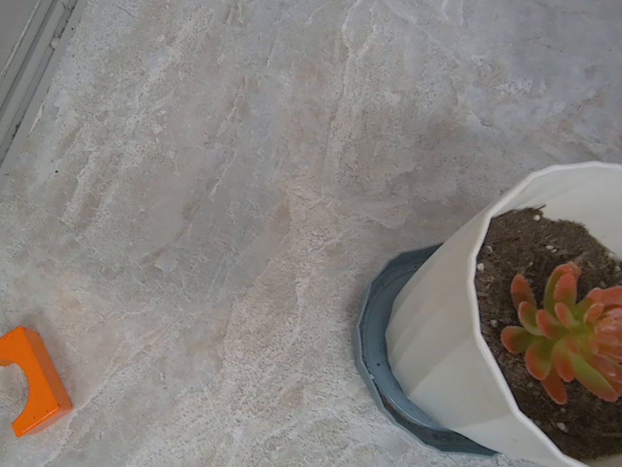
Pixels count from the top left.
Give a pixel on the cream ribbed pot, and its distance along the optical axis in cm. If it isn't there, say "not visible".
(445,339), 21.3 cm

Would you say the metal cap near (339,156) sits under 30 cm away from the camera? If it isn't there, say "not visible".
not visible

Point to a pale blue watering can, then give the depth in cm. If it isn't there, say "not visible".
not visible

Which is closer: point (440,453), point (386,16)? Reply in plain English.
Of point (440,453) and point (386,16), the camera is closer to point (440,453).

